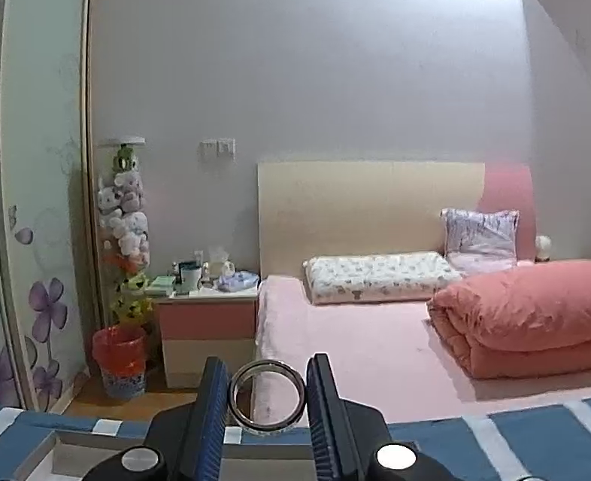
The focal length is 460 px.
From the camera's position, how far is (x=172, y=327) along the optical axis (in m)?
1.998

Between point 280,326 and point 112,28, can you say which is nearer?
point 280,326

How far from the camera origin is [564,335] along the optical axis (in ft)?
3.562

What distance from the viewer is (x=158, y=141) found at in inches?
87.60

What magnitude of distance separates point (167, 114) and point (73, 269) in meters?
0.893

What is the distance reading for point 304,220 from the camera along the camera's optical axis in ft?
7.327

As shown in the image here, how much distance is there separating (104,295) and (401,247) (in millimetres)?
1545

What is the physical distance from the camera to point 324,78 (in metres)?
2.226

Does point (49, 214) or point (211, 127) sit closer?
point (49, 214)

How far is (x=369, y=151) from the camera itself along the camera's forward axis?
7.474 ft

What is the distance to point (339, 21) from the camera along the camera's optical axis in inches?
86.32

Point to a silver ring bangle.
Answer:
[269,395]

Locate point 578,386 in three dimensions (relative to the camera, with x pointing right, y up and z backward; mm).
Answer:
(779, -388, -1051)

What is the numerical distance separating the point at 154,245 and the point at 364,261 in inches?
41.09

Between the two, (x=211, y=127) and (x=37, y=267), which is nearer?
(x=37, y=267)

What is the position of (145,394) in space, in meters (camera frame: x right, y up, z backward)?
(-0.676, -0.700, -1.951)

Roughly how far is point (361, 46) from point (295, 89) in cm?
41.8

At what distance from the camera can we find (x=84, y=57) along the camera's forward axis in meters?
2.090
